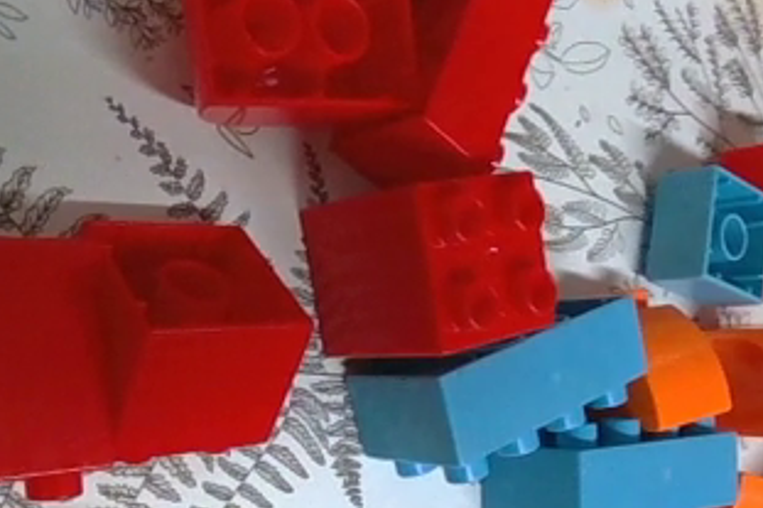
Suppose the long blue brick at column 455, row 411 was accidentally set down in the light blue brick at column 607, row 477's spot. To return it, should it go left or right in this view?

left

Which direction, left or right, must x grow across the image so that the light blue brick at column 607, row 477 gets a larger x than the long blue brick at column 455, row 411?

right

